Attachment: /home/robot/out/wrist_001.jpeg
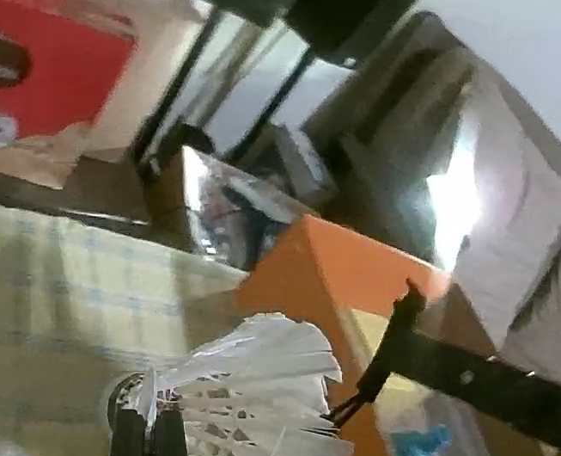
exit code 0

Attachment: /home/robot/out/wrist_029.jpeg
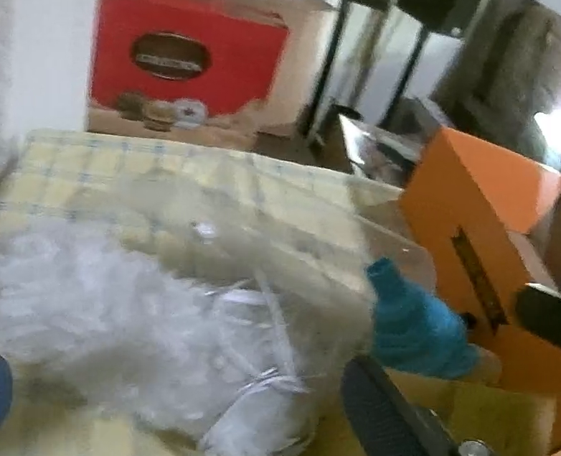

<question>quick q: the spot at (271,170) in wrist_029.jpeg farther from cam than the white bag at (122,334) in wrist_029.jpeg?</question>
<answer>yes</answer>
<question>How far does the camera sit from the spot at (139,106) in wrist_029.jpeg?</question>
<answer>65.0 centimetres.</answer>
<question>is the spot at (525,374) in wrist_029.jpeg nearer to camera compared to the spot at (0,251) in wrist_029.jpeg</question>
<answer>no</answer>
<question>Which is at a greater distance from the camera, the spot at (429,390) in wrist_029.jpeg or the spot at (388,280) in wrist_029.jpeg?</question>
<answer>The spot at (388,280) in wrist_029.jpeg sits farther back.</answer>
